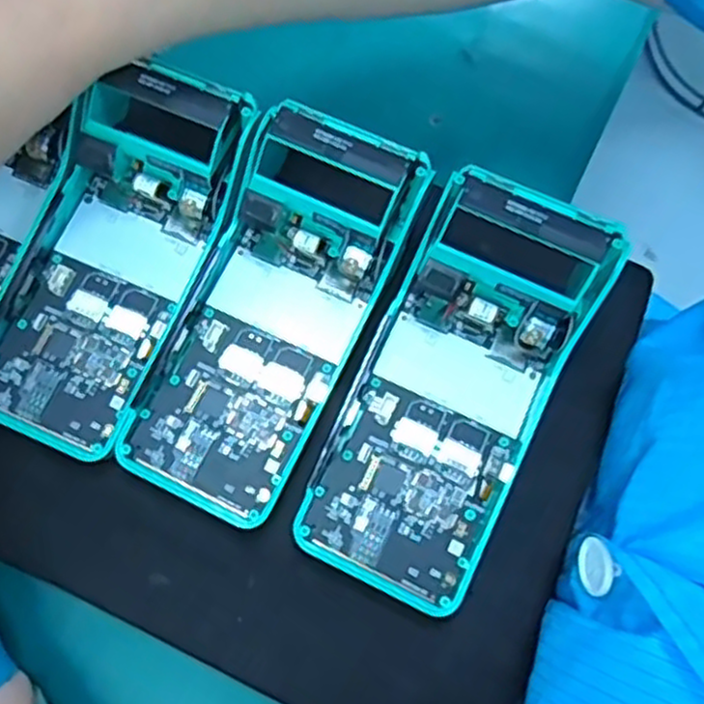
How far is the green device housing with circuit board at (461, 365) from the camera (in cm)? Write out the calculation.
Endpoints: (552, 197), (365, 584)
True size ~ 17.7 cm
Apparent size = sqrt((552 - 365)**2 + (584 - 197)**2) = 430 px
Focal length ~ 750 px
Depth = focal length * true size / apparent size = 750 * 17.7 / 430 = 30.9 cm
